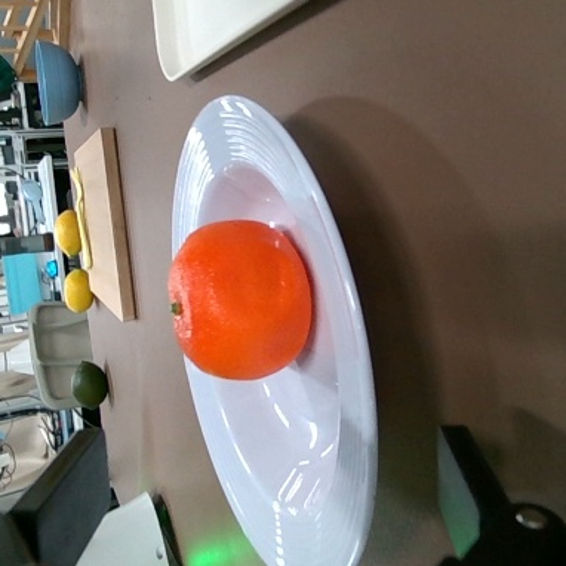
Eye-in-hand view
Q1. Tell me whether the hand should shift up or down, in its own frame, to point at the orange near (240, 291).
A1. The gripper should go up.

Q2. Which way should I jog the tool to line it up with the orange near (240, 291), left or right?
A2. Hmm, left.

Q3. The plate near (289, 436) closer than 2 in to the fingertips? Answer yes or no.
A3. No

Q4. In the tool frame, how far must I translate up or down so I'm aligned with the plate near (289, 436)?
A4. The gripper should go 5.6 cm down.

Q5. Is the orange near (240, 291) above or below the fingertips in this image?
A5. In the image, the orange near (240, 291) is above the fingertips.

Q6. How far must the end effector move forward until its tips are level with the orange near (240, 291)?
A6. 7.5 cm along the approach axis.

